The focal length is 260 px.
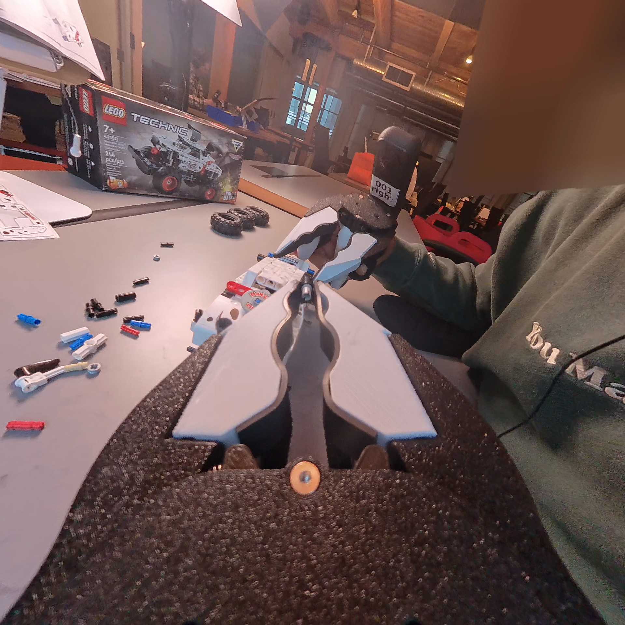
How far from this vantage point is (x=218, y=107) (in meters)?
2.895

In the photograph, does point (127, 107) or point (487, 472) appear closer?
point (487, 472)

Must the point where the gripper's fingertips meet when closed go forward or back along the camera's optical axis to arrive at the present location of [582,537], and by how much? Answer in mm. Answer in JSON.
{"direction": "forward", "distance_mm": 31}

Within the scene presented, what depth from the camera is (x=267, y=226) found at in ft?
1.932

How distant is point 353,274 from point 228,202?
17.21 inches

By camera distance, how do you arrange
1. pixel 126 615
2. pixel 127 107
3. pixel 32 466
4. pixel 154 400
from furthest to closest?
pixel 127 107 → pixel 32 466 → pixel 154 400 → pixel 126 615

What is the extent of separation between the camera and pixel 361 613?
0.122 feet

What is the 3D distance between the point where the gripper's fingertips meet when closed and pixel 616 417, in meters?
0.241

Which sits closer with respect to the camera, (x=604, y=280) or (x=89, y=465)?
(x=89, y=465)

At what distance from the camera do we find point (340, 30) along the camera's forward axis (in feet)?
15.878

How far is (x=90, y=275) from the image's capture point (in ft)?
0.886

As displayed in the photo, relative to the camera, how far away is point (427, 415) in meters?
0.069

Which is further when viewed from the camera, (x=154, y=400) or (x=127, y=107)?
(x=127, y=107)

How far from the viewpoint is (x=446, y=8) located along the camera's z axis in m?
3.047

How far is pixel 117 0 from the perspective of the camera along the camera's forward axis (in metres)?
3.152

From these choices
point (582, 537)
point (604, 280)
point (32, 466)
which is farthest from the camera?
point (604, 280)

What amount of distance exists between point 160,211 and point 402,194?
0.400 metres

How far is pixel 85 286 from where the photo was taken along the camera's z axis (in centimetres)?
25.5

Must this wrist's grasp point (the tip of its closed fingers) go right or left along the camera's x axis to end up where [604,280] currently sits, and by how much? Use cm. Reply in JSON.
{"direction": "right", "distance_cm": 23.6}

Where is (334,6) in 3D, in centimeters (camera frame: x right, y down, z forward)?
(37.1, -525.1, 449.7)

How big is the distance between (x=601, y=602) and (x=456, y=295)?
32.0 cm

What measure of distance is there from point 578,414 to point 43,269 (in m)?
0.493

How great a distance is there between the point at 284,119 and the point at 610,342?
5.746 metres

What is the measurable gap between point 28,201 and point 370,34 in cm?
689.0

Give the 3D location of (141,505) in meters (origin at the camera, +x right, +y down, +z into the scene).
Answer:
(-0.034, 0.038, 0.052)

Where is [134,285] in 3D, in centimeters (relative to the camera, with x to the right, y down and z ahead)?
(-19.0, -2.8, 28.0)

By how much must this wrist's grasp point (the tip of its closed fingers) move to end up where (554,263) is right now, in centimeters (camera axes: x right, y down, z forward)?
(24.4, -3.5, 11.2)
